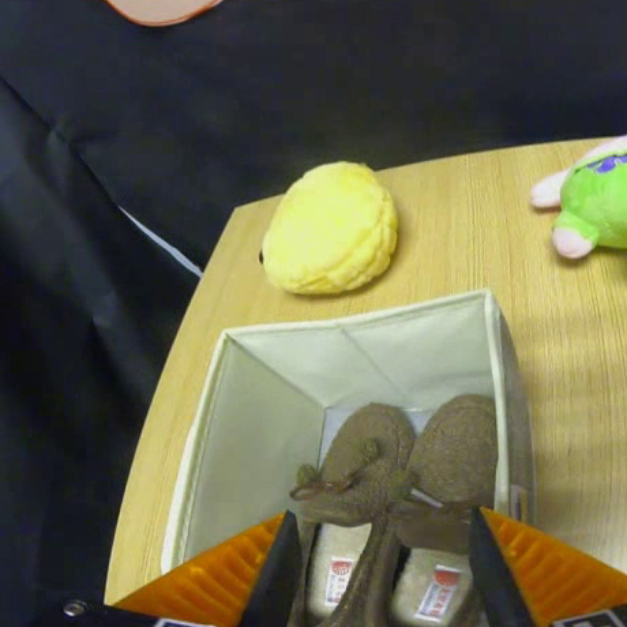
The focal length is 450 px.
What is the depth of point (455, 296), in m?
0.233
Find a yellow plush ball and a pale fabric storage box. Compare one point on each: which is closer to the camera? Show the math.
Yellow plush ball: at (333, 229), depth ≈ 42.7 cm
Pale fabric storage box: at (261, 386), depth ≈ 30.8 cm
Comparison: 30.8 < 42.7
Answer: pale fabric storage box
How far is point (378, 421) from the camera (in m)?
0.354
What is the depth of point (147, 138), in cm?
69.0
